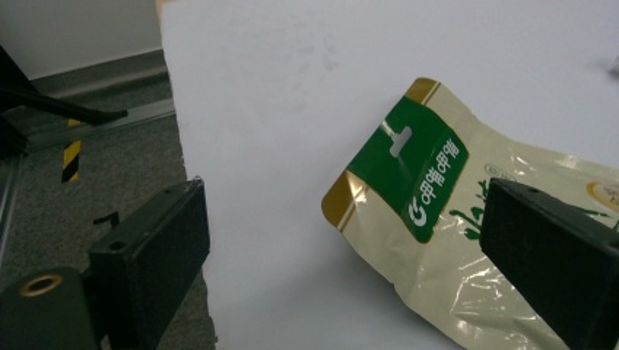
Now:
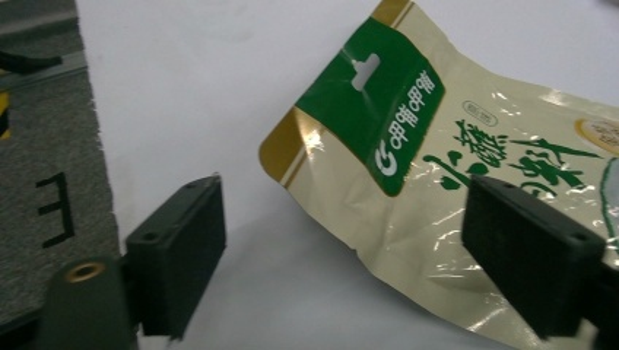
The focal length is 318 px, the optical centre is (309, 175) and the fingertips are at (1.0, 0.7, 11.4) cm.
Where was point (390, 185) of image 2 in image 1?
[421, 234]
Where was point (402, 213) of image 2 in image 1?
[432, 257]
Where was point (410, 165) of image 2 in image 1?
[438, 218]
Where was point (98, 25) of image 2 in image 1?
[185, 96]
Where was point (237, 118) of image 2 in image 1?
[295, 173]
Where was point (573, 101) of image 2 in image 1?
[586, 166]
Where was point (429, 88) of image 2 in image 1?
[455, 153]
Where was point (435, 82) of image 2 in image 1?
[460, 148]
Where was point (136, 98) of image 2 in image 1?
[214, 155]
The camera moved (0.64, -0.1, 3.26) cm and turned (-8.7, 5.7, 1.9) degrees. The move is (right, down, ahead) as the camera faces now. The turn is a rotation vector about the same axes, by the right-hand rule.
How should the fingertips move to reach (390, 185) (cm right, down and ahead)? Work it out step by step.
Same point in image 1: (421, 234)
Lens distortion: small
Corrected for the turn = (421, 234) rotated by (8.7, -5.7, -1.9) degrees = (386, 181)
Disparity in x = 386 - 390 = -4 px, too small to triangulate
Estimated depth: about 12.4 cm
Right of the camera = (x - centre x) * depth / focal length = (390 - 309) * 12.4 / 318 = 3.2 cm
Down from the camera = (y - centre y) * depth / focal length = (185 - 175) * 12.4 / 318 = 0.4 cm
From the fingertips = (right, down, depth) - fingertips = (3.2, 0.4, 12.4) - (1.0, 0.7, 11.4) = (2.2, -0.3, 1.0) cm
Between the fingers? maybe
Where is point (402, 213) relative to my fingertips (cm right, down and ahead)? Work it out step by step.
Same point in image 1: (432, 257)
Lens distortion: small, but the shift is too small to rely on once the turn is undone
Estimated depth: about 12.5 cm
Right of the camera = (x - centre x) * depth / focal length = (402 - 309) * 12.5 / 318 = 3.7 cm
Down from the camera = (y - centre y) * depth / focal length = (213 - 175) * 12.5 / 318 = 1.5 cm
From the fingertips = (right, down, depth) - fingertips = (3.7, 1.5, 12.5) - (1.0, 0.7, 11.4) = (2.7, 0.8, 1.1) cm
Between the fingers? maybe
